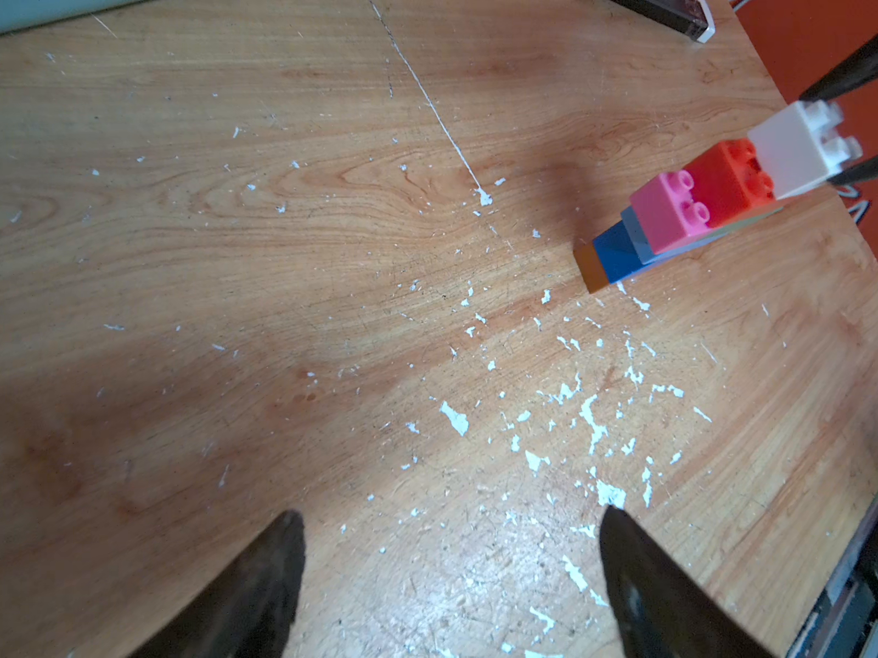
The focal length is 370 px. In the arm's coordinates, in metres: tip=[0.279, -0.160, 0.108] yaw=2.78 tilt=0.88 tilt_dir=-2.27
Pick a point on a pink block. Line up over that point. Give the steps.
Pink block: pixel (685, 217)
Spot straight below the gripper: (374, 496)
Gap right in the image: about 0.123 m
Gap up in the image: about 0.117 m
Image right, in the arm's axes = (cos(yaw), sin(yaw)) = (cos(2.78), sin(2.78)) = (-0.935, 0.354)
Image up, in the arm's axes = (-sin(yaw), cos(yaw)) = (-0.354, -0.935)
Move = gap right * image right + gap up * image up = 0.123 * (-0.935, 0.354) + 0.117 * (-0.354, -0.935) = (-0.156, -0.066) m
Target = tip + move = (0.279, -0.160) + (-0.156, -0.066) = (0.123, -0.226) m
Distance to move = sqrt((-0.156)^2 + (-0.066)^2) = 0.169 m
Lined up before moving (within 0.02 m)? 0.169 >= 0.02, so no
